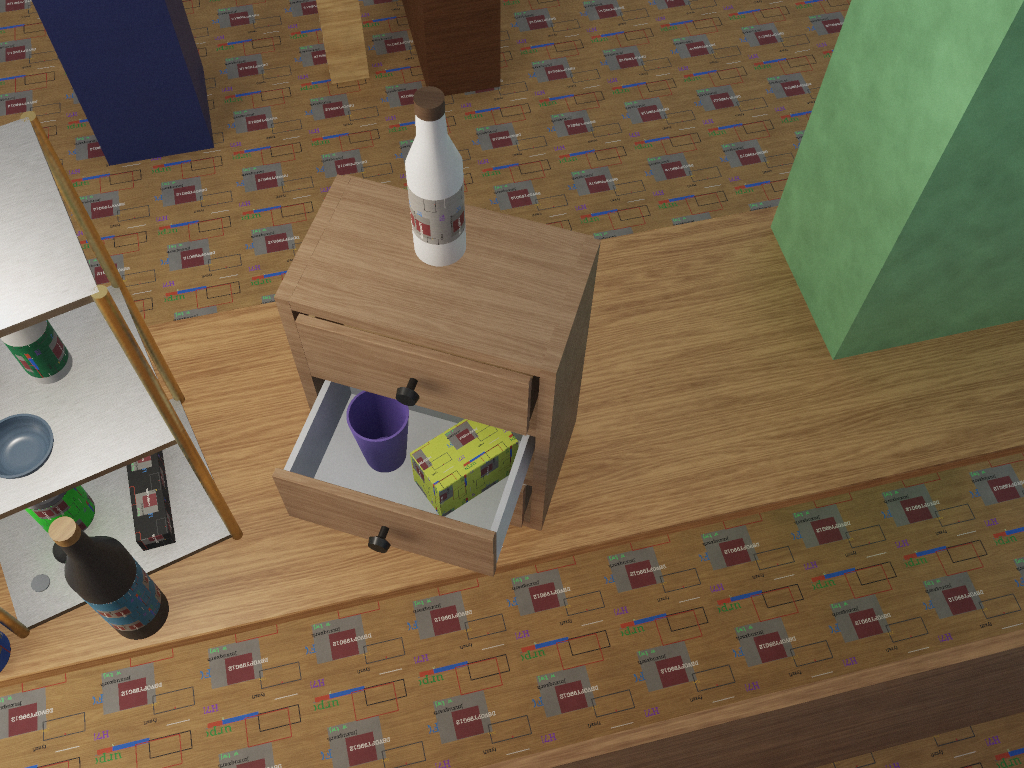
### Depth to the box located at (150, 502), please. [m] Tell me briefly.
1.47m or so.

### how far past the bottle located at (435, 184) is the point at (118, 286), depth-wise
[m] Tell me briefly.
Around 0.27m, I think.

### Find the distance between the bowl located at (24, 445) and the camera. [m] Tell me briefly.
Depth: 1.22m.

### What's the 3D distance the bowl located at (24, 445) to the box located at (150, 502)? [m] Answer in a sentence.
That's roughly 0.27m.

### Identify the one closer to the camera: the point at (582, 383) or the point at (1010, 580). Answer in a sentence.
The point at (582, 383) is closer to the camera.

### Straight-line distance, the point at (182, 583) to the bottle located at (435, 184)? [m] Tell me briefly.
approx 0.73m

### Is the point at (182, 583) or the point at (750, 33) the nearer one? Answer in a sentence.
The point at (182, 583) is nearer the lens.

### Which is closer to the camera if you compare the point at (1002, 460) and the point at (16, 617)? Answer in a sentence.
The point at (16, 617) is closest.

